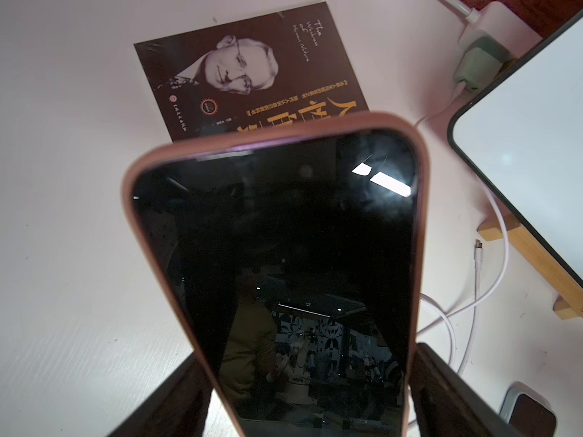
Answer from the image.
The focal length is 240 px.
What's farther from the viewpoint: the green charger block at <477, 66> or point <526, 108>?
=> green charger block at <477, 66>
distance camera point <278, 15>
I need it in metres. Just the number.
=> 0.270
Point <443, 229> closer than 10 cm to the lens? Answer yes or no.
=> No
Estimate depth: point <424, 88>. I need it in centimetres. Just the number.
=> 30.3
